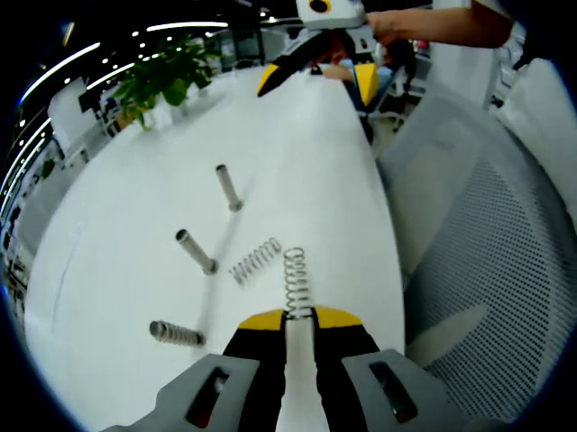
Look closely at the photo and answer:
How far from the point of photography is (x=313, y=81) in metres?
0.641

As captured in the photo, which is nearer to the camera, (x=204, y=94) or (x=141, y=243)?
(x=141, y=243)

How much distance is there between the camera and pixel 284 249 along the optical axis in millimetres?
183

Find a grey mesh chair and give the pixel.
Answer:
(487, 253)

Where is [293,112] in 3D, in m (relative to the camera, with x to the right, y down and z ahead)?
(-0.005, -0.248, 0.394)

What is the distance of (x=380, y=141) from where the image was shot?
40.77 inches

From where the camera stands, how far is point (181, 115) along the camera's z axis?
1.584ft

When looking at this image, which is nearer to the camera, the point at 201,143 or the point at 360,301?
the point at 360,301

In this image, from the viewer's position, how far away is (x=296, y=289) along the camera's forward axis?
0.157 m

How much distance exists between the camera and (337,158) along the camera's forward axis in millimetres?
270

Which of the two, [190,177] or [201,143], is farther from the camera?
[201,143]

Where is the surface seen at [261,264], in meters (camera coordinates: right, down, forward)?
(-0.032, 0.041, 0.174)

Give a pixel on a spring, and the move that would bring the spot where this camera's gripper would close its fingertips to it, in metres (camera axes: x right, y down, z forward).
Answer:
(295,276), offset (-0.004, -0.008, 0.049)

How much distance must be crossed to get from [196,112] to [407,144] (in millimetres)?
619

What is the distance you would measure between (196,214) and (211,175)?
77mm

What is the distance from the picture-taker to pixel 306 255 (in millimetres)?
178

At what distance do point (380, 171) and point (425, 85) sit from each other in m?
2.239

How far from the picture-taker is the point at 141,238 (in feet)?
0.650

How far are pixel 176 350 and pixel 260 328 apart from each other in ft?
0.391
